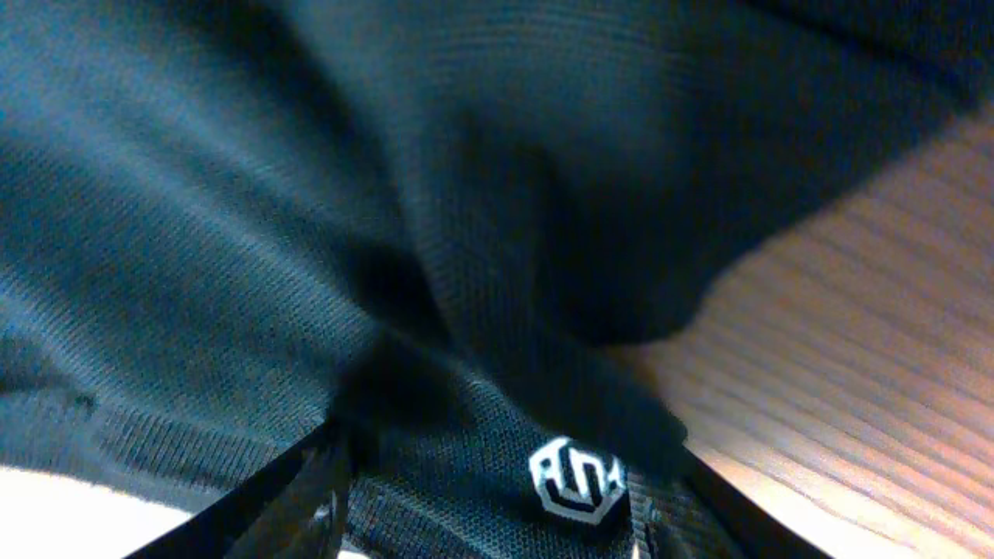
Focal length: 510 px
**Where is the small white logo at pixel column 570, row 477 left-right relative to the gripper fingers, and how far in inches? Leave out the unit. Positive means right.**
0.6

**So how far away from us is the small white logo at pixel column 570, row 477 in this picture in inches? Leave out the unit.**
3.7

